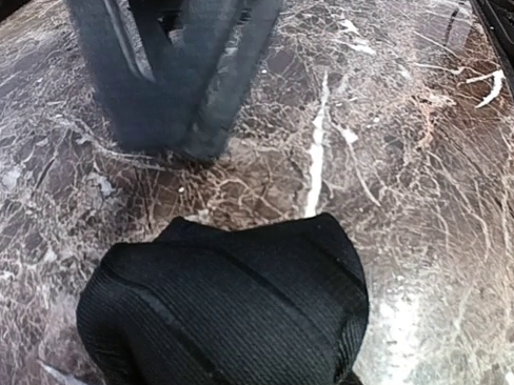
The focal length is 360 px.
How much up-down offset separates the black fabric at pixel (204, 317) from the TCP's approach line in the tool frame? up: 3.7 centimeters
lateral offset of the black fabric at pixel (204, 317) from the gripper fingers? left: 0.8 centimeters
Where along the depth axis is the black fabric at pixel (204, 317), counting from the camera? roughly 5.9 centimeters
